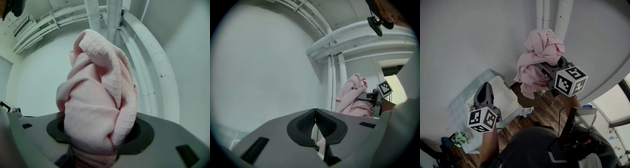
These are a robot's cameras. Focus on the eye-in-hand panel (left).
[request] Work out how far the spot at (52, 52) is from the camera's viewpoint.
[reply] 85.6 centimetres
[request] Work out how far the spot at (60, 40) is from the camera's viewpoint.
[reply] 94.1 centimetres
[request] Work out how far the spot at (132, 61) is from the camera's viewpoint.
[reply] 82.0 centimetres
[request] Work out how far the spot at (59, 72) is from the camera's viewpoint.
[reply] 75.9 centimetres
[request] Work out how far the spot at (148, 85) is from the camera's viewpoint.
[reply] 36.4 centimetres
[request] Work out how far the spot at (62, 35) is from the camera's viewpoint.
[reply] 99.2 centimetres
